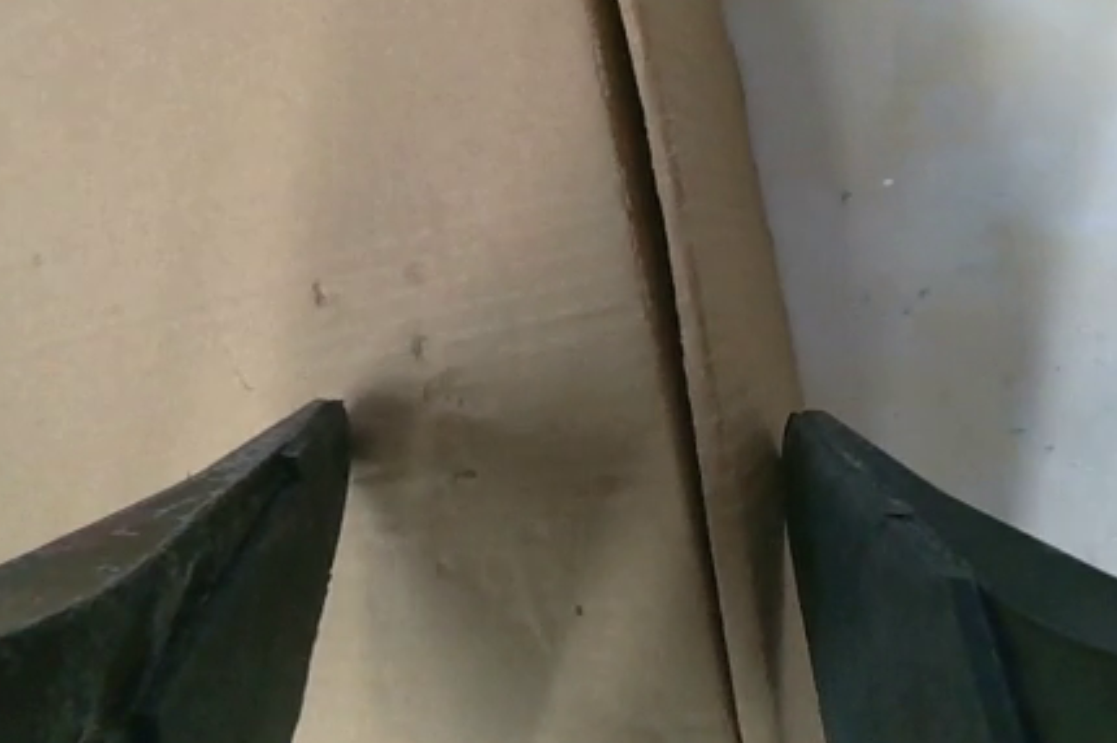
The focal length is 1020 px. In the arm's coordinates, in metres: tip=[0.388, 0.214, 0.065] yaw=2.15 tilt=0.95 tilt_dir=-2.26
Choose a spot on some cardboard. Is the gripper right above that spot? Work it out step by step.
Cardboard: pixel (279, 71)
Going straight down, the gripper lands at: (556, 439)
Error right in the picture: about -0.040 m
Error up in the picture: about 0.055 m
Picture right, in the arm's axes = (cos(yaw), sin(yaw)) = (cos(2.15), sin(2.15)) = (-0.547, 0.837)
Picture up, in the arm's axes = (-sin(yaw), cos(yaw)) = (-0.837, -0.547)
Move = error right * picture right + error up * picture up = -0.040 * (-0.547, 0.837) + 0.055 * (-0.837, -0.547) = (-0.024, -0.064) m
Goal = tip + move = (0.388, 0.214) + (-0.024, -0.064) = (0.364, 0.150) m
Distance to move = sqrt((-0.024)^2 + (-0.064)^2) = 0.068 m
Lined up (within 0.02 m)? 0.068 >= 0.02, so no
